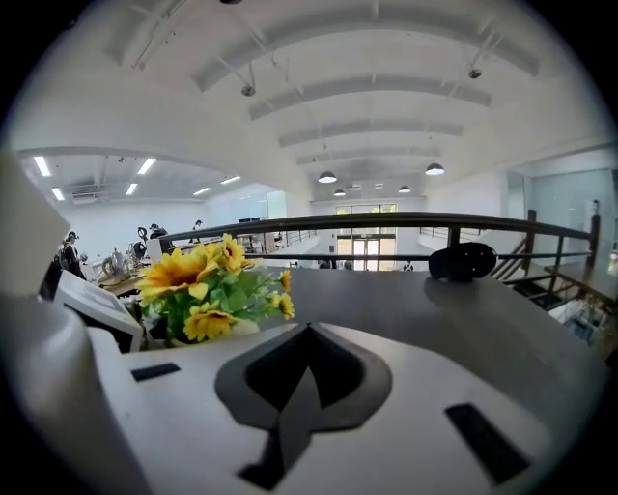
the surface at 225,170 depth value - 2.41 m
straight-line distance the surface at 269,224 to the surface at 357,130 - 4.43 m
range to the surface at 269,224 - 0.86 m
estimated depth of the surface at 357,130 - 3.38 m
